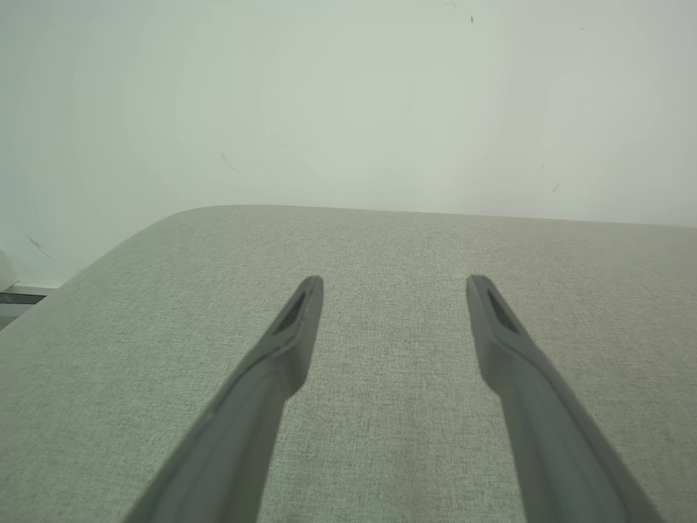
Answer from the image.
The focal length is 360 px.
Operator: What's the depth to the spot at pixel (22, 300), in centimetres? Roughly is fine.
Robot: Around 83cm
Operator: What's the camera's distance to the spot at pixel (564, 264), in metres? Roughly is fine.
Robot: Around 0.33m
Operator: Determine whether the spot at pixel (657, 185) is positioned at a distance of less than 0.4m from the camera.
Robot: Nope
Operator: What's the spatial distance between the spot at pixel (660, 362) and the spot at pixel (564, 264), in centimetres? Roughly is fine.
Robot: Around 13cm
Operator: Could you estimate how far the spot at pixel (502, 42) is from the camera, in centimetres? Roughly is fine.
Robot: Around 52cm
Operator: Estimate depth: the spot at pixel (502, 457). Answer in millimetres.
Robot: Around 181mm
